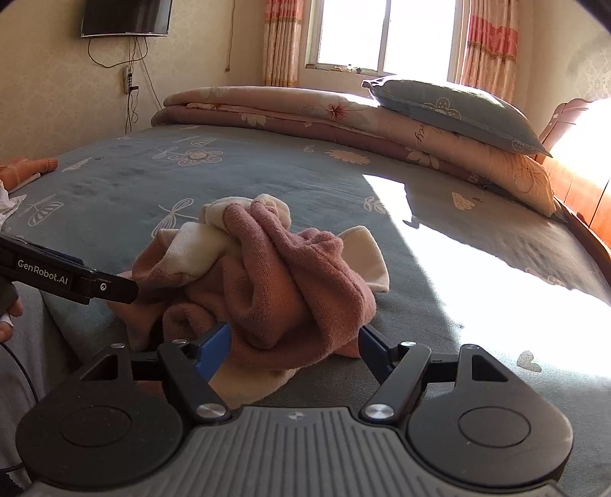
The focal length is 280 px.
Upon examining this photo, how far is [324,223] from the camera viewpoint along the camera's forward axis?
0.486 meters

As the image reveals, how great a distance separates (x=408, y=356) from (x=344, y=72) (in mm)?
2819

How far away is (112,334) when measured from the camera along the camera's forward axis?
0.834 ft

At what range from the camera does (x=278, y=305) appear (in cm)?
17.8

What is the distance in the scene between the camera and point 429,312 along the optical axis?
1.053 feet

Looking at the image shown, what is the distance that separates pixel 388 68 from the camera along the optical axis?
209.9 cm

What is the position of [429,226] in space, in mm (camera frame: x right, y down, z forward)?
(265, -73, 519)

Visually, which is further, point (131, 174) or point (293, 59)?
point (293, 59)

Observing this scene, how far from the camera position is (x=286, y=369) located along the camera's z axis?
0.621 ft

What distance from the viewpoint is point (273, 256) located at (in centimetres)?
18.9

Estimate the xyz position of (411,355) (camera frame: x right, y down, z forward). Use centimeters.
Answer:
(3.8, 3.0, 8.4)

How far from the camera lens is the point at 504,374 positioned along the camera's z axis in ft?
0.206

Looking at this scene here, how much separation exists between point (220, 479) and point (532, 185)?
1150 mm

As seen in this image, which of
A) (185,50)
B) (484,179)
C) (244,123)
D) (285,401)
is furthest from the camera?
(185,50)

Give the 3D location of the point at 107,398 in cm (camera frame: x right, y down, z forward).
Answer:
(-4.7, 3.4, 5.4)

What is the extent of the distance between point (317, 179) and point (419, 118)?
1.786ft

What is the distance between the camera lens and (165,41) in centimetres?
151.0

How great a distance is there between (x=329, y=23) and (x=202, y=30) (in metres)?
1.240

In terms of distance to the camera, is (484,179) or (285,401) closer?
(285,401)

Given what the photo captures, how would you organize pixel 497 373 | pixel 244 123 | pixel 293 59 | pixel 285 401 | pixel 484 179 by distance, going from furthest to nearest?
pixel 293 59, pixel 244 123, pixel 484 179, pixel 285 401, pixel 497 373

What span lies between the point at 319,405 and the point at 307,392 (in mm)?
17

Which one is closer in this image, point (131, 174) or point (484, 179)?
point (131, 174)

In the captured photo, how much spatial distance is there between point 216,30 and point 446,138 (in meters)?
2.346
